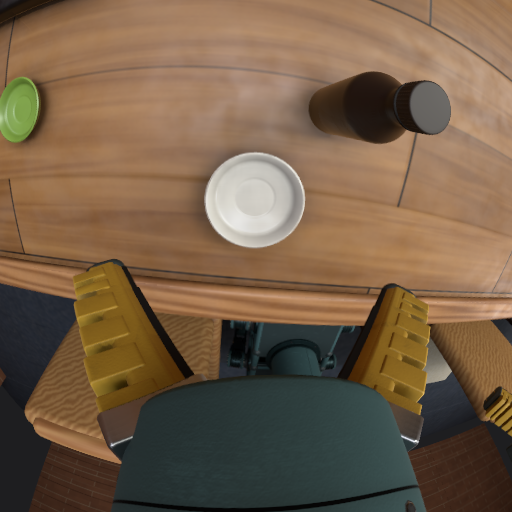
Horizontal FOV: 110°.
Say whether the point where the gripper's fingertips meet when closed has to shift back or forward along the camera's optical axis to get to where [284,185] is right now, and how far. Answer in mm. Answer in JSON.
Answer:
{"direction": "forward", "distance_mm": 174}

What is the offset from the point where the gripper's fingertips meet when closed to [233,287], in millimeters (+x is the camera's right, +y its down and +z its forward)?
(-31, 22, 242)

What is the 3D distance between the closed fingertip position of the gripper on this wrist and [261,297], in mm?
246

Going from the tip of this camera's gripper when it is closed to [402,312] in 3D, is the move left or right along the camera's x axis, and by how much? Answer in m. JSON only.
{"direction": "right", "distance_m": 0.058}

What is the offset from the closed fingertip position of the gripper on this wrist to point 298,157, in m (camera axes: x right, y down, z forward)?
(0.048, -0.132, 0.169)

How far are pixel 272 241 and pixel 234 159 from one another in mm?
104

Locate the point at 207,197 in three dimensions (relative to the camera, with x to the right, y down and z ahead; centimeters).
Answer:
(-5.2, -6.3, 27.9)

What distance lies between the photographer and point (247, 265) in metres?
0.351

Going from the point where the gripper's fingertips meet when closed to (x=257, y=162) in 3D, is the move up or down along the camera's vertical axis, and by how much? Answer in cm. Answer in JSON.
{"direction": "up", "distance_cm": 12.2}

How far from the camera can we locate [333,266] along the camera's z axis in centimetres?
35.7

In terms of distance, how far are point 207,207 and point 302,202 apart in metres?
0.104

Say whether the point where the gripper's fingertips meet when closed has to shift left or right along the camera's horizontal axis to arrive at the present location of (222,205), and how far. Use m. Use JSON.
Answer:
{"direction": "left", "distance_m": 0.038}

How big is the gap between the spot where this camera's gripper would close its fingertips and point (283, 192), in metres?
0.204

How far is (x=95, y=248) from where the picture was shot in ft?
1.085

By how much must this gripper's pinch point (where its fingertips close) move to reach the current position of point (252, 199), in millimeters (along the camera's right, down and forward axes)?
(-4, -85, 184)

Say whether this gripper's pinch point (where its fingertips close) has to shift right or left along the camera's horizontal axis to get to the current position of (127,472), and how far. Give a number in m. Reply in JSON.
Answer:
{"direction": "left", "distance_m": 0.023}

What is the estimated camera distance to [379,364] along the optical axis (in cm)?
6.8

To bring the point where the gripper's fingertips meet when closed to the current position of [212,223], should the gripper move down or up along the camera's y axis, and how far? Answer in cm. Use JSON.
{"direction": "up", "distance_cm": 5.7}

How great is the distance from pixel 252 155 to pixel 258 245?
10.4 centimetres

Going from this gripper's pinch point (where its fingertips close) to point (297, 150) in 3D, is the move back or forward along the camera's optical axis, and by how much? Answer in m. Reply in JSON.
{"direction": "forward", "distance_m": 0.165}
